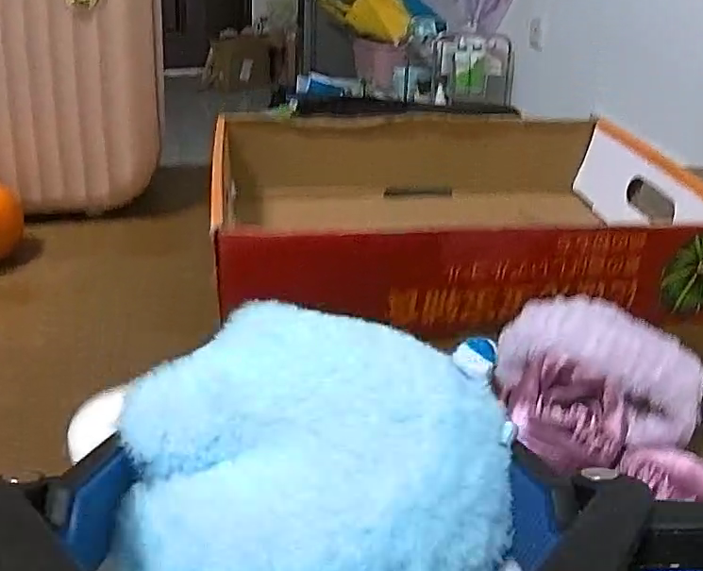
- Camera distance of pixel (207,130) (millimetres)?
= 3407
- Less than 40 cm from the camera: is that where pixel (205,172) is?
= no
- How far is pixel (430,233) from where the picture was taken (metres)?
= 0.35
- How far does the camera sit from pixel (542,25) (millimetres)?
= 1822
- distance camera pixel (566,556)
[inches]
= 3
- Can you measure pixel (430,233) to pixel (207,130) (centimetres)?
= 323
